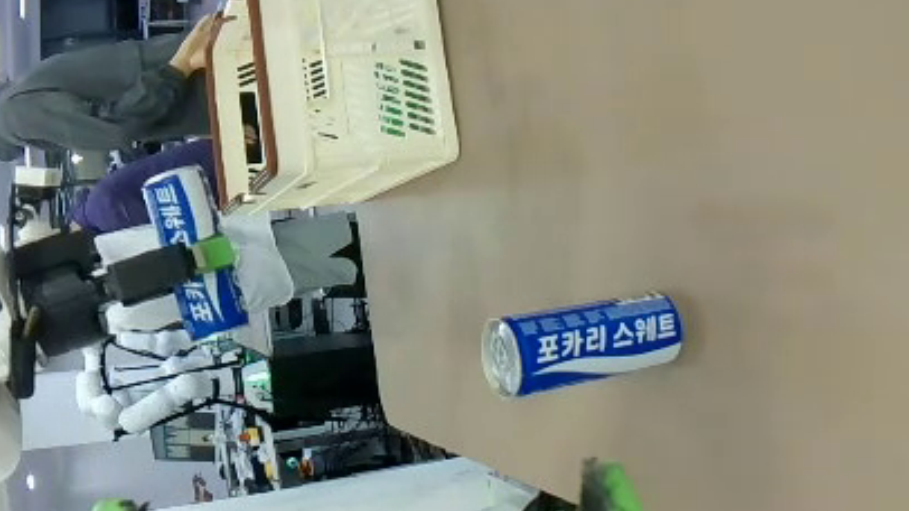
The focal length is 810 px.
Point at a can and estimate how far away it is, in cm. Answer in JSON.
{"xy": [560, 348], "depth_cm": 49.8}
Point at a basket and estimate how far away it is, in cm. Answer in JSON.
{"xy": [325, 48], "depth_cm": 78.8}
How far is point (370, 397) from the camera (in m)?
3.284
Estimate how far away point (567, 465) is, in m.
0.693
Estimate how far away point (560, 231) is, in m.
0.663
